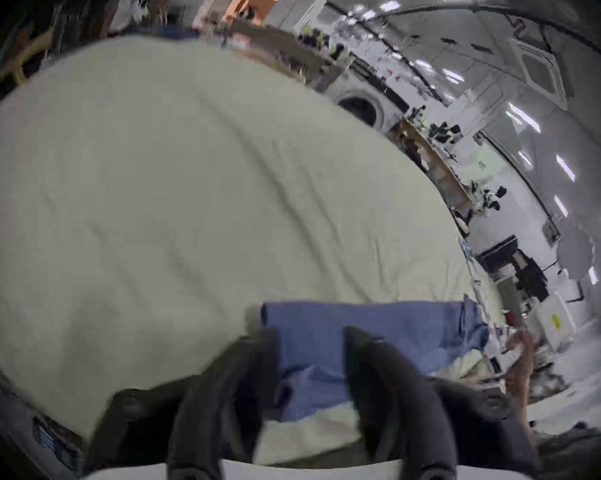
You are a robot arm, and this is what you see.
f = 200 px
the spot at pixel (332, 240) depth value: 0.255 m.
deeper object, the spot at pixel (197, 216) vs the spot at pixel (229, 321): The spot at pixel (197, 216).
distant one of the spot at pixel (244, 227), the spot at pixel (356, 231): The spot at pixel (356, 231).
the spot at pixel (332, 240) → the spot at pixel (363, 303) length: 0.088 m.
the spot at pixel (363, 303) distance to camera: 0.226 m.
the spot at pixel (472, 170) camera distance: 3.649 m.
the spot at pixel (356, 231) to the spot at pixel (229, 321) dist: 0.225 m.
